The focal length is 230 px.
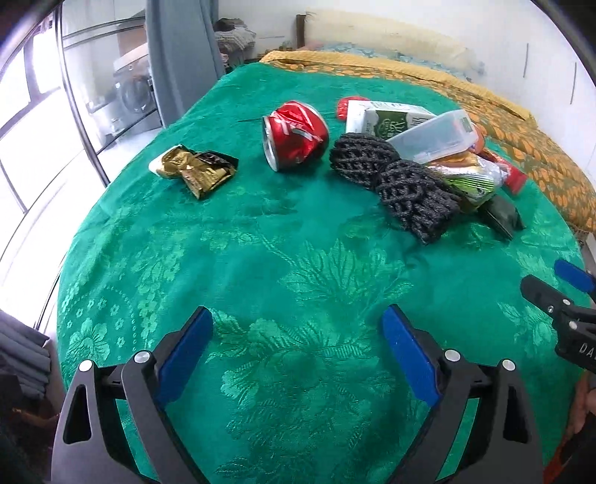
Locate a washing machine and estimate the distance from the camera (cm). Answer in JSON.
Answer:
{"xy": [134, 93], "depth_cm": 140.1}

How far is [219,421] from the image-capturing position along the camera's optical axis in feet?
0.27

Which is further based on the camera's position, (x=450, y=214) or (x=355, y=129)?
(x=355, y=129)

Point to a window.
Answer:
(26, 123)

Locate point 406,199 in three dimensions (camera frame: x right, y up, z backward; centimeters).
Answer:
(6.9, 3.2, -12.9)

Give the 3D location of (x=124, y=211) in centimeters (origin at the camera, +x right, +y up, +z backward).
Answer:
(-17.8, 4.0, -18.4)

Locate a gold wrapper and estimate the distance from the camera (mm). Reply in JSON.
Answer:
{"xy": [196, 169], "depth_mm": 187}

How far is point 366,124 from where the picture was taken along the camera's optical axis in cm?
21.0

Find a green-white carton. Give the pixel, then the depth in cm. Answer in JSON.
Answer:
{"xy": [387, 119], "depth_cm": 20.9}

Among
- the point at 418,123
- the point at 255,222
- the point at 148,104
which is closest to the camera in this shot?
the point at 255,222

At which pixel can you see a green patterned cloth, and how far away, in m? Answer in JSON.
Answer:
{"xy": [298, 268], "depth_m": 0.137}

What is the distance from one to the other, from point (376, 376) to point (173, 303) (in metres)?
0.12

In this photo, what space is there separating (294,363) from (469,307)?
0.370 ft

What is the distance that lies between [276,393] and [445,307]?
0.11 meters

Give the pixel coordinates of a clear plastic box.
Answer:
(434, 136)

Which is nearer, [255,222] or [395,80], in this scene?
[255,222]

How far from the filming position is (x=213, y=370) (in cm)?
9.9

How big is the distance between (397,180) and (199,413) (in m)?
0.18

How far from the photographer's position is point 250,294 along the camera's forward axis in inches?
5.02

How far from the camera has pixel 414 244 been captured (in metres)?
0.14

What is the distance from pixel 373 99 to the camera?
376mm

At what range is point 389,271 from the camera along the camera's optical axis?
0.13 meters

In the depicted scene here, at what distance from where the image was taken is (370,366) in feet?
0.32
